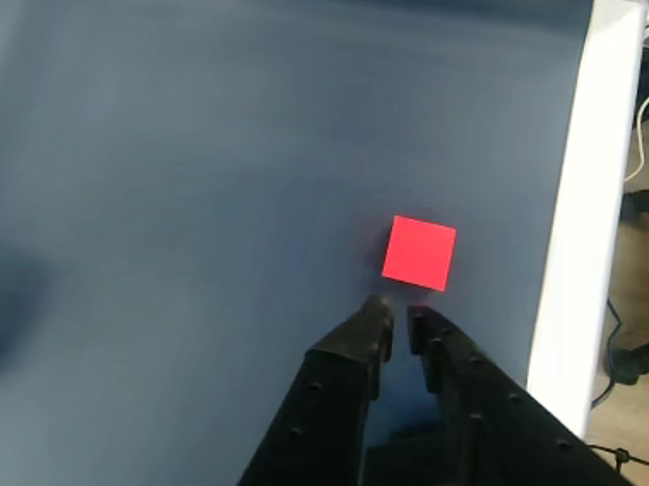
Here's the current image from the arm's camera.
- What's the range from the camera to the spot at (x=411, y=183)? Use inches. A rough figure will do.
- 8 inches
- What's the range from the camera to the spot at (x=269, y=194)? Use inches. A rough figure will do.
- 8 inches
- What's the range from the camera to the spot at (x=267, y=242)? Use inches. A rough figure will do.
- 8 inches
- What's the range from the camera to the spot at (x=139, y=349)? Use inches. A rough figure will do.
- 9 inches
- What's the range from the camera to the spot at (x=196, y=136)? Use inches. A rough figure will do.
- 8 inches
